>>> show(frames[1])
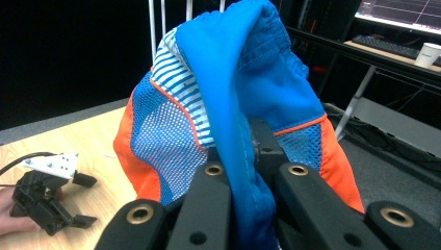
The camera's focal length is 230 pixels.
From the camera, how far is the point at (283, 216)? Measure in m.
0.07 meters
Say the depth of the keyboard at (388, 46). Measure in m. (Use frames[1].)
1.18 meters
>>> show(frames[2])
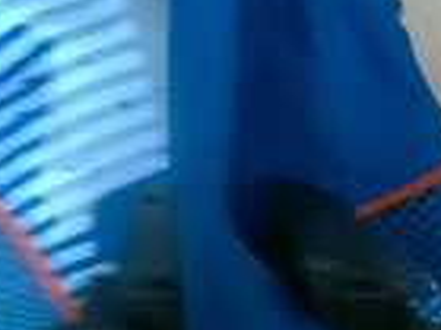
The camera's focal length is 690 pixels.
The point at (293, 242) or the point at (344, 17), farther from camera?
the point at (344, 17)
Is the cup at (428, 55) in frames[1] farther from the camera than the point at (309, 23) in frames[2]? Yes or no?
yes
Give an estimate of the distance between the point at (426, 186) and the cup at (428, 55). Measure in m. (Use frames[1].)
0.93 meters
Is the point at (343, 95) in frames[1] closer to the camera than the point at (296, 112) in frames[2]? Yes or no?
no
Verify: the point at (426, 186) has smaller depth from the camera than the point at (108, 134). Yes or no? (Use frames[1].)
no
